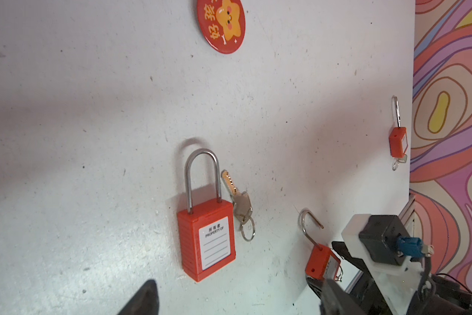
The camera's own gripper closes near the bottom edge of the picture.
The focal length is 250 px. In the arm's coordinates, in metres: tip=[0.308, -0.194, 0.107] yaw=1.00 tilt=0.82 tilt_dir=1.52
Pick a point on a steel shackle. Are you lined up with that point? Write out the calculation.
Steel shackle: pixel (196, 153)
Where the gripper would land if lowered straight down: (136, 226)
Gap right in the picture ~ 0.040 m
Gap up in the picture ~ 0.043 m
Picture right, in the arm's axes = (cos(yaw), sin(yaw)) = (cos(1.00), sin(1.00)) = (0.540, 0.841)
Picture up, in the arm's axes = (-sin(yaw), cos(yaw)) = (-0.841, 0.540)
Move = gap right * picture right + gap up * picture up = 0.040 * (0.540, 0.841) + 0.043 * (-0.841, 0.540) = (-0.015, 0.057) m
Target = tip + move = (0.308, -0.194) + (-0.015, 0.057) = (0.293, -0.137) m
Distance to move = sqrt((-0.015)**2 + 0.057**2) = 0.059 m
Lined up (within 0.02 m)? 0.059 >= 0.02, so no
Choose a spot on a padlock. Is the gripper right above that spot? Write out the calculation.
Padlock: pixel (206, 228)
Where the gripper would land if lowered straight down: (136, 226)
Gap right in the picture ~ 0.042 m
Gap up in the picture ~ -0.006 m
Picture right, in the arm's axes = (cos(yaw), sin(yaw)) = (cos(1.00), sin(1.00)) = (0.540, 0.841)
Picture up, in the arm's axes = (-sin(yaw), cos(yaw)) = (-0.841, 0.540)
Move = gap right * picture right + gap up * picture up = 0.042 * (0.540, 0.841) + (-0.006) * (-0.841, 0.540) = (0.028, 0.032) m
Target = tip + move = (0.308, -0.194) + (0.028, 0.032) = (0.336, -0.162) m
Distance to move = sqrt(0.028**2 + 0.032**2) = 0.043 m
Lined up (within 0.02 m)? 0.043 >= 0.02, so no
